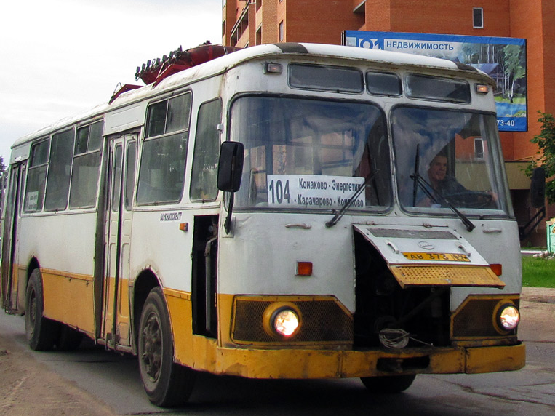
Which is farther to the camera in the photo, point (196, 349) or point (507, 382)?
point (507, 382)

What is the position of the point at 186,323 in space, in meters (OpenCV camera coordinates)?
(-0.74, 0.94, 6.82)

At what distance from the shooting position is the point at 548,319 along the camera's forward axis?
51.0 feet

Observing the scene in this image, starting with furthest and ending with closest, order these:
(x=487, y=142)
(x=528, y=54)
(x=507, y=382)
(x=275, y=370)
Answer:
1. (x=528, y=54)
2. (x=507, y=382)
3. (x=487, y=142)
4. (x=275, y=370)

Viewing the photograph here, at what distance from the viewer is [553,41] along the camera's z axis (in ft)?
155

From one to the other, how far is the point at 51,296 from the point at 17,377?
1.81 meters

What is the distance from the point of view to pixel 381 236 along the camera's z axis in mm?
6248

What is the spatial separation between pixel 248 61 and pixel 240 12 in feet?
220

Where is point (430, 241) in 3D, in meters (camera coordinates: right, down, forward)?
(1.17, 0.26, 6.33)

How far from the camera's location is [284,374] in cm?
593

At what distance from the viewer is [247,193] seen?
6.23 m

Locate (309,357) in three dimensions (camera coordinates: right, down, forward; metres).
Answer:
(0.23, 1.07, 5.98)

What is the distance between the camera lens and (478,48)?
89.3ft

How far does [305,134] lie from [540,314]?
1121 centimetres

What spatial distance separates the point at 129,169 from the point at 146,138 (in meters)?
0.50

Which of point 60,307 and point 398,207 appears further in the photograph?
point 60,307

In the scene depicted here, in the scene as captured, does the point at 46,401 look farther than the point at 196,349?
Yes

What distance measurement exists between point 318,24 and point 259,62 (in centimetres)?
4729

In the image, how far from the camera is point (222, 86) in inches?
263

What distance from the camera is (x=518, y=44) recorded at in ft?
91.9

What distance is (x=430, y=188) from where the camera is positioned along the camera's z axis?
22.2 ft

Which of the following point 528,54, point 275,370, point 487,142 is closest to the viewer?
point 275,370

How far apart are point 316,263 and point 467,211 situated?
1511mm
